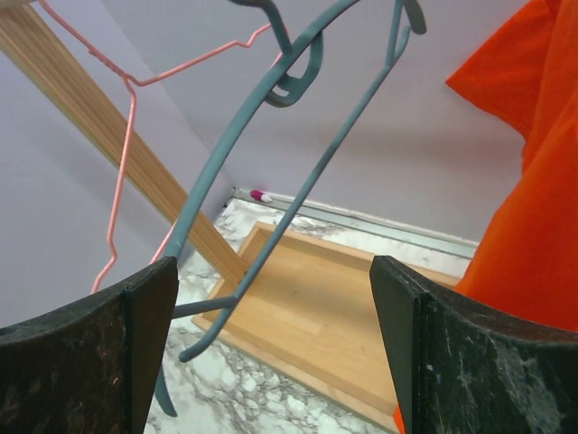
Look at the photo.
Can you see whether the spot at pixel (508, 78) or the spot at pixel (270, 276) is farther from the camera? the spot at pixel (270, 276)
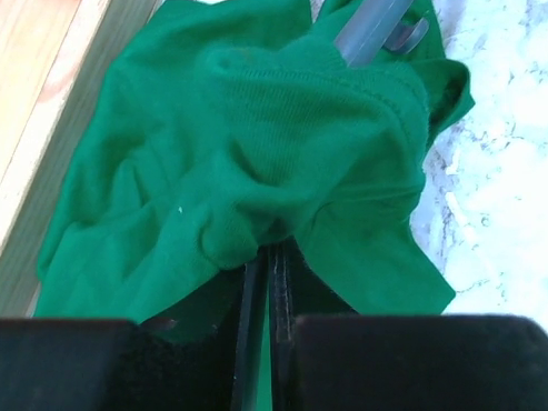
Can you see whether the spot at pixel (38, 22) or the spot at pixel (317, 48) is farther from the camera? the spot at pixel (38, 22)
